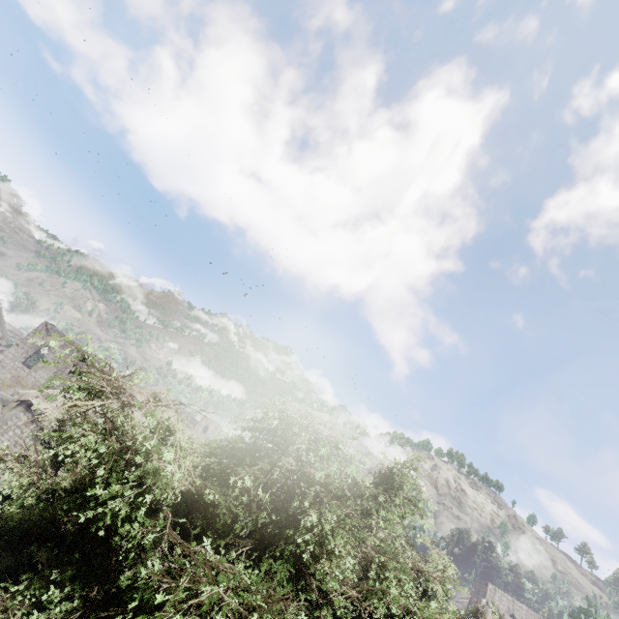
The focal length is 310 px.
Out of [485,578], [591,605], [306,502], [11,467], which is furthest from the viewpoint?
[485,578]

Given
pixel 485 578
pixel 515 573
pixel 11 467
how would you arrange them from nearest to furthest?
pixel 11 467 → pixel 485 578 → pixel 515 573

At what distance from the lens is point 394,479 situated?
15.4ft

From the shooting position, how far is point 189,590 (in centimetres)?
351

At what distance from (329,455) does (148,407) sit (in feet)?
7.57

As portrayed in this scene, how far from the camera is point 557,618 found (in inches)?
2571

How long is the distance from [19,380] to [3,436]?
61.6ft

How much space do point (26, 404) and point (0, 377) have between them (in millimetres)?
19934

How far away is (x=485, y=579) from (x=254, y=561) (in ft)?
287

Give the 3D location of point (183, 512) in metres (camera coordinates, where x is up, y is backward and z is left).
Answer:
(-3.64, -5.57, 2.27)

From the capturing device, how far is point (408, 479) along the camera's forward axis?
4.72 metres

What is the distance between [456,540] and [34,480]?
9005cm

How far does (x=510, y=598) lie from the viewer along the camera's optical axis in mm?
37188

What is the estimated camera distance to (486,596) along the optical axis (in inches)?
1473

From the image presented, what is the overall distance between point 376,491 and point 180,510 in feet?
11.6

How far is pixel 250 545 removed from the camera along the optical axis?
4.36 m

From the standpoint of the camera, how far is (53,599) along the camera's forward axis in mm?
3977

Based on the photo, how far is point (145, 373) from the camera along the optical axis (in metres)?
4.30

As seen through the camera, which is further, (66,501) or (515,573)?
(515,573)

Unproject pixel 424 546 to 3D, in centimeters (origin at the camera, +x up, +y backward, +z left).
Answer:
(-5811, -7575, -2805)

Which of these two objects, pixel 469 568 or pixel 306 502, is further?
pixel 469 568

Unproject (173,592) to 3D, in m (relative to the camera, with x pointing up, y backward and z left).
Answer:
(-3.02, -3.31, 1.45)

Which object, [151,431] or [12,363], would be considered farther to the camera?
[12,363]
